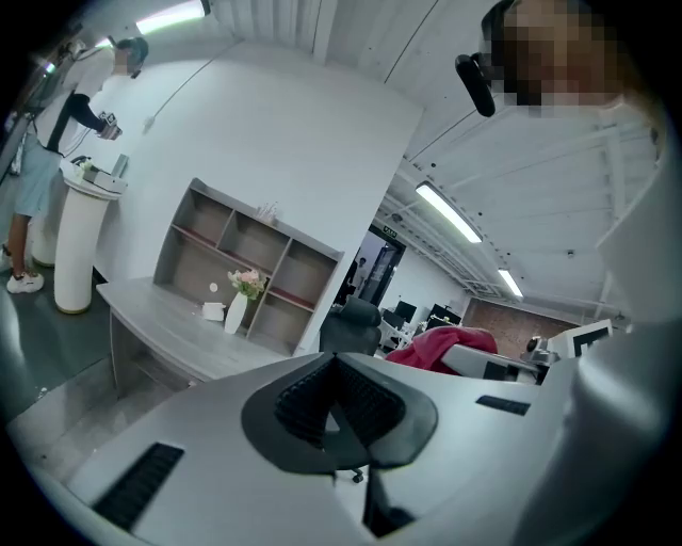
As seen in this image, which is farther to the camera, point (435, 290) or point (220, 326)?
point (435, 290)

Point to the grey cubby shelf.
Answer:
(242, 268)

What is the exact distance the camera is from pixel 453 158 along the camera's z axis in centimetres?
137.7

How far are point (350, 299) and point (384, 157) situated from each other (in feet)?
3.265

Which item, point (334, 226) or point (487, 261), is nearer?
point (334, 226)

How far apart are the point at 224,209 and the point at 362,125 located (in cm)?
104.8

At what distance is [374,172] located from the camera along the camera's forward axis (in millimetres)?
924

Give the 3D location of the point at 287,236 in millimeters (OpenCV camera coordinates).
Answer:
(-263, -180, 756)

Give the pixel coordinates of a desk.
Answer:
(176, 332)

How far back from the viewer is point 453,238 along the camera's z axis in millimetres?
2910

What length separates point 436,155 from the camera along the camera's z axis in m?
1.474

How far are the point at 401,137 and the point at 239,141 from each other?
3.655ft

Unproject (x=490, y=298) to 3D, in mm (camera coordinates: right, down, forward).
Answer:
(4509, 760, 3785)

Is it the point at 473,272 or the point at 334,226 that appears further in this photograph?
the point at 473,272

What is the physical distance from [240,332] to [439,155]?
2.471 m

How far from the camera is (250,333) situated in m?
0.765

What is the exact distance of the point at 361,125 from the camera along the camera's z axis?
876mm

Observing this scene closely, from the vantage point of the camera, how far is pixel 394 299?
3.991m

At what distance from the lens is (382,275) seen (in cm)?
408.8
